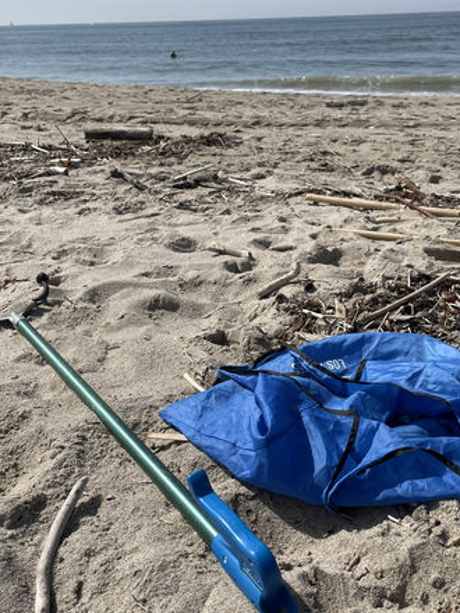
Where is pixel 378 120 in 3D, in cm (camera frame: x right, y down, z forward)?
(222, -278, 948)

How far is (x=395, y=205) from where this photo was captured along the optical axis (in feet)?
16.9

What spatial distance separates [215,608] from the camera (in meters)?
1.87

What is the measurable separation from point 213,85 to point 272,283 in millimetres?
16409

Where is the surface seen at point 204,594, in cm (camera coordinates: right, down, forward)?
(-7, 83, 192)

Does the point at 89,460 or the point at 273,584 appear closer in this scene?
the point at 273,584

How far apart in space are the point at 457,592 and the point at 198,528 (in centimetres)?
78

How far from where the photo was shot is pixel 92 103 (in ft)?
38.4

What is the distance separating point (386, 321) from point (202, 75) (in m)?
20.3

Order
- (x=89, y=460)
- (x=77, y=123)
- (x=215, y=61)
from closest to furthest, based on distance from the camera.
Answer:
(x=89, y=460) < (x=77, y=123) < (x=215, y=61)

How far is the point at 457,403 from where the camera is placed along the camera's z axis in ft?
7.87

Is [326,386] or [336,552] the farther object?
[326,386]

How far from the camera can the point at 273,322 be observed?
337 centimetres

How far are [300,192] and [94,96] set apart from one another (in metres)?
8.82

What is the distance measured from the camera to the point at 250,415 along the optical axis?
8.35ft

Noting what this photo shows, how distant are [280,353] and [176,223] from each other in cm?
234

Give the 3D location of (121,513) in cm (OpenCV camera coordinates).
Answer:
(-36, 70, 225)

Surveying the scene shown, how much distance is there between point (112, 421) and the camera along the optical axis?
8.30 ft

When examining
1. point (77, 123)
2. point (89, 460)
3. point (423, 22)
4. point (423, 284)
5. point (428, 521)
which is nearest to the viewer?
point (428, 521)

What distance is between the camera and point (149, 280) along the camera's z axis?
386cm

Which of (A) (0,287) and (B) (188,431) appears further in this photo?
(A) (0,287)

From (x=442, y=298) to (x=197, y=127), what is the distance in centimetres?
647

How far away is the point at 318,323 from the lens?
3311mm
